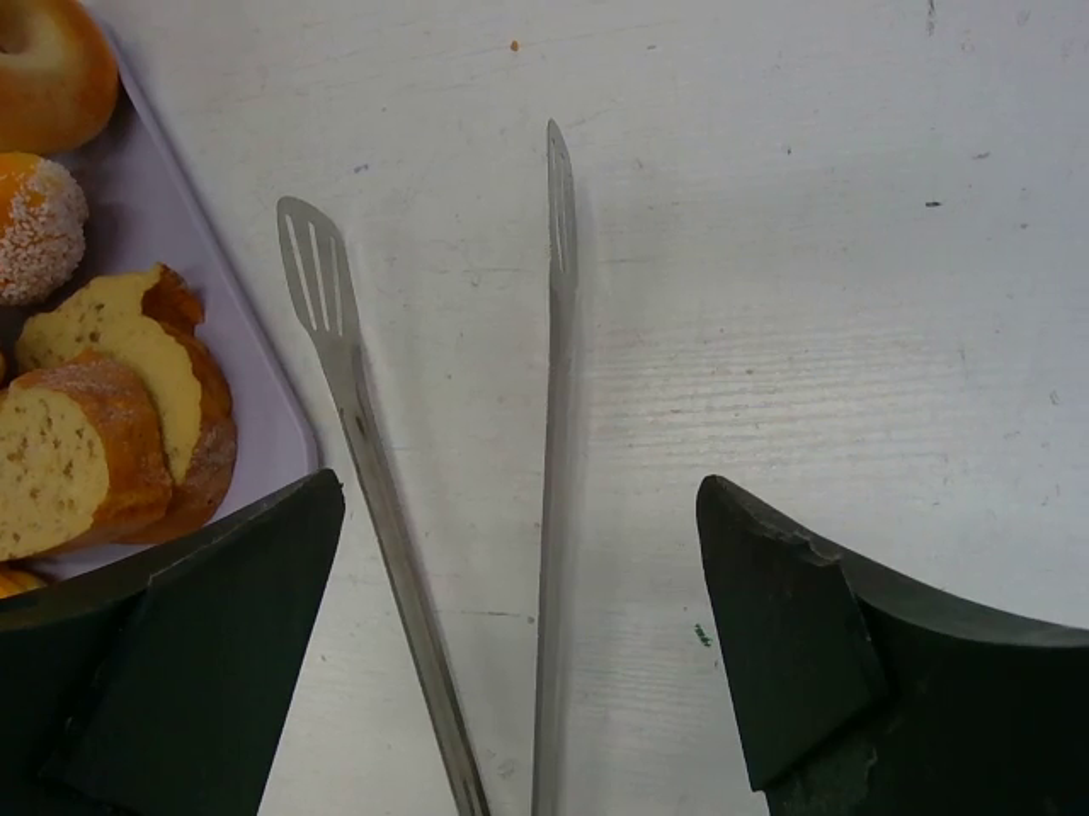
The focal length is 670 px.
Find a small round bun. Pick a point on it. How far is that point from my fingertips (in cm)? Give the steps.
Where the fingertips would meet: pixel (516, 492), depth ~ 14.9 cm
Small round bun: pixel (43, 203), depth ~ 26.5 cm
Ahead = object depth - fingertip depth = 26.5 - 14.9 = 11.6 cm
Right of the fingertips ~ -19.6 cm
Down from the fingertips ~ -10.3 cm
Straight-line distance = sqrt(ahead**2 + right**2 + down**2) = sqrt(11.6**2 + (-19.6)**2 + (-10.3)**2) = 25.0 cm
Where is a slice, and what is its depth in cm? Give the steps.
Pixel: (85, 480)
Opposite edges: (56, 367), (90, 542)
Size in pixels = sqrt((90 - 56)**2 + (542 - 367)**2) = 178 px
Real size ~ 7.1 cm
Depth = focal length * real size / size in pixels = 670 * 7.1 / 178 = 26.7 cm
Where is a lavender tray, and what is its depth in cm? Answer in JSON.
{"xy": [148, 220], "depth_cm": 31.4}
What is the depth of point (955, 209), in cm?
22.0
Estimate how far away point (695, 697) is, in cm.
22.8
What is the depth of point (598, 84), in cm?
26.1
